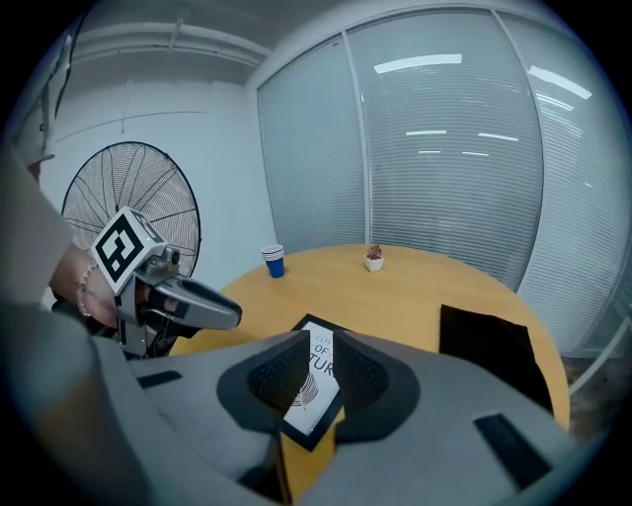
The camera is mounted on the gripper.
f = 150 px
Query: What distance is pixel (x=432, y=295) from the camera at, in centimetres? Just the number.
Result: 35.0
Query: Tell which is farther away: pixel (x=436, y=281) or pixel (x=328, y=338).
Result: pixel (x=436, y=281)
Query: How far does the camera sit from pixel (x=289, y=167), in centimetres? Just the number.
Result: 126.9
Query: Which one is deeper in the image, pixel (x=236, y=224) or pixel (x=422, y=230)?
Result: pixel (x=236, y=224)
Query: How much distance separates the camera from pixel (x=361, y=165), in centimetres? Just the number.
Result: 90.7
